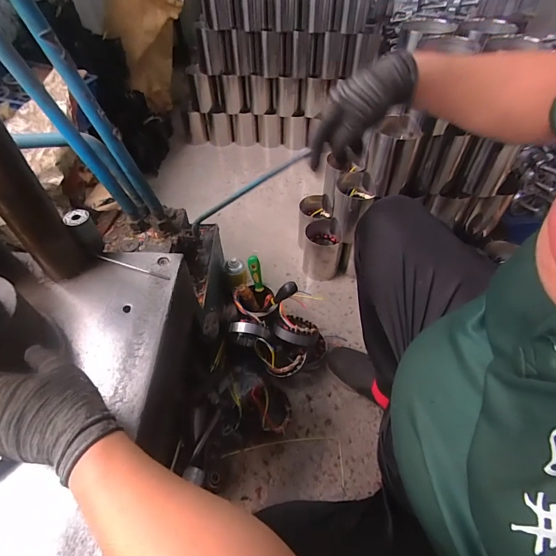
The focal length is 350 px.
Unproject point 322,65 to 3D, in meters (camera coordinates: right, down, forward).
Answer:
(0.175, -0.848, 1.387)

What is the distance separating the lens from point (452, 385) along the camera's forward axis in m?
0.35

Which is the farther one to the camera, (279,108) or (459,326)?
(279,108)

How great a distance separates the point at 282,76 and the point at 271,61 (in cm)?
6.9

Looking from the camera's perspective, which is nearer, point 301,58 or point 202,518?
point 202,518

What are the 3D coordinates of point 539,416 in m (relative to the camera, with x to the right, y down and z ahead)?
(0.176, 0.094, 0.235)

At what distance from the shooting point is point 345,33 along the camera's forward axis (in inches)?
51.17

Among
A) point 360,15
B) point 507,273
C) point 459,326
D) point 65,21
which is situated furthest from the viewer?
point 360,15

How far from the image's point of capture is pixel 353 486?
2.501 ft

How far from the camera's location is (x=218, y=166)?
160.7cm

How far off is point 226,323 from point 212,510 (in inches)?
23.66

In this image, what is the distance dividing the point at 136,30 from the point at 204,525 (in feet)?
6.01

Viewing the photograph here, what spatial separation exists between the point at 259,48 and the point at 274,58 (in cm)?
6.8

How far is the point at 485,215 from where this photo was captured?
3.385ft

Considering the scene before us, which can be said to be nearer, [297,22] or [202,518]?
[202,518]

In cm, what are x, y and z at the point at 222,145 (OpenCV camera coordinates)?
(-27.1, -64.6, 169.5)

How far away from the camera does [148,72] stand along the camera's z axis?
1845 millimetres

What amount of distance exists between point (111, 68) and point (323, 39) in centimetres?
79.2

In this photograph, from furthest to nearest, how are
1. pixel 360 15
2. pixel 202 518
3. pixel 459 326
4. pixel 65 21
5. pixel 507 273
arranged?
1. pixel 360 15
2. pixel 65 21
3. pixel 459 326
4. pixel 507 273
5. pixel 202 518

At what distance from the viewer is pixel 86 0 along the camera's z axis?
1.77 meters

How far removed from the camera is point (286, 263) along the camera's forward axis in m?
1.21

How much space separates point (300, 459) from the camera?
2.564ft

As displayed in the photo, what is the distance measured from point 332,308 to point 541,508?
863 millimetres
